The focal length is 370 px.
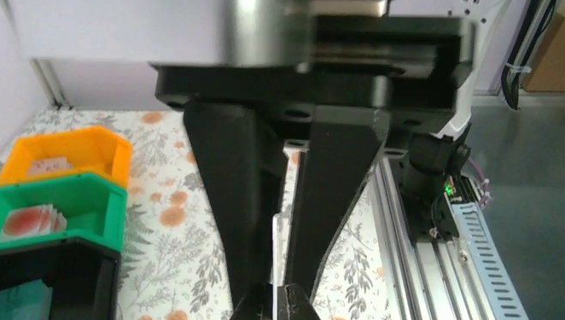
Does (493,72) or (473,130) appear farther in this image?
(493,72)

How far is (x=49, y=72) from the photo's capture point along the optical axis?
2.680ft

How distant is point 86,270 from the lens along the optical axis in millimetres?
485

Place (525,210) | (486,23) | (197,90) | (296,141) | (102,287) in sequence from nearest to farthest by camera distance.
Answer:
(197,90) → (296,141) → (486,23) → (102,287) → (525,210)

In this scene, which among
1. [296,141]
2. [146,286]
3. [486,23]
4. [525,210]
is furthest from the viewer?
[525,210]

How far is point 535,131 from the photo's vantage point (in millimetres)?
729

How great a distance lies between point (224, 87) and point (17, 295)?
518mm

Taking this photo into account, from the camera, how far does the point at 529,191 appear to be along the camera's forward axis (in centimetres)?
61.2

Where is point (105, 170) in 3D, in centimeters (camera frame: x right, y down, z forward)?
(-32.0, 1.9, 65.3)

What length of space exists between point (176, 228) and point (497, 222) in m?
0.489

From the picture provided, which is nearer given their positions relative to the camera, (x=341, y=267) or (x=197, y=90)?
(x=197, y=90)

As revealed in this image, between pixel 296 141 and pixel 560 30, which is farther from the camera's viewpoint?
pixel 560 30

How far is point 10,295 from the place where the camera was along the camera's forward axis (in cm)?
45.6

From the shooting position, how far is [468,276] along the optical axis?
49.5 cm

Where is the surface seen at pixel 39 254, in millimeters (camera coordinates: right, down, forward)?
(-307, 120, 448)

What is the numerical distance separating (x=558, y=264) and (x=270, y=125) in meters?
0.563

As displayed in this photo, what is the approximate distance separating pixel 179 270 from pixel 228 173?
1.455ft

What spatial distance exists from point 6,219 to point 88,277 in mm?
159

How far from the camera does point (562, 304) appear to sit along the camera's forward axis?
0.467 meters

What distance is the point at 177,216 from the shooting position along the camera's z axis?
0.580 m

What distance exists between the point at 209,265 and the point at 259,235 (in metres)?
0.422

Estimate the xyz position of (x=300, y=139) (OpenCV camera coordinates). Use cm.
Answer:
(0.7, -0.8, 14.5)

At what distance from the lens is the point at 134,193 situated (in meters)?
0.619
